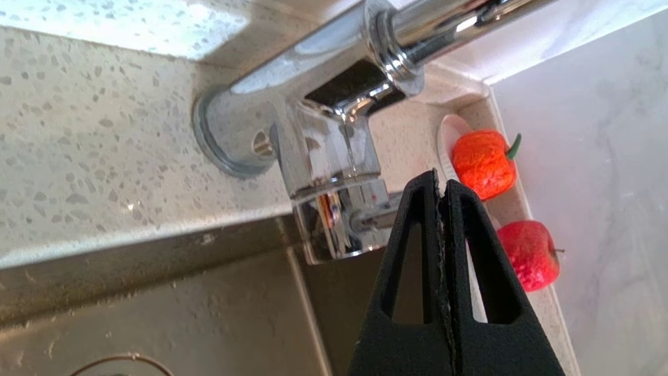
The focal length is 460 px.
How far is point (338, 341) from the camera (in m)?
0.551
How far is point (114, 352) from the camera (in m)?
0.372
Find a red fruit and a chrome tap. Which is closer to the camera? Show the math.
Red fruit: at (525, 236), depth ≈ 47.1 cm
Chrome tap: at (288, 115), depth ≈ 21.6 cm
Comparison: 21.6 < 47.1
Closer to the camera: chrome tap
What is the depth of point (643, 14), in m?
0.464
